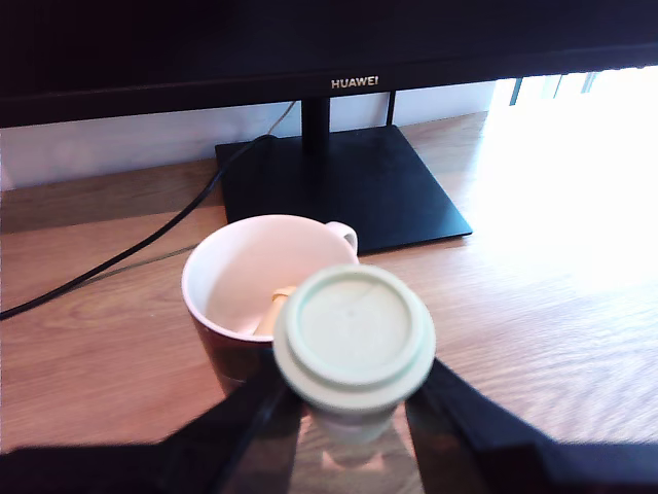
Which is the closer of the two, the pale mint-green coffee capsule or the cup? The pale mint-green coffee capsule is the nearer one.
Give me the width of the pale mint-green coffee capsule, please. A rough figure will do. Just about 0.03 metres.
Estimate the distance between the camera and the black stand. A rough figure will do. The camera is 0.41 metres from the black stand.
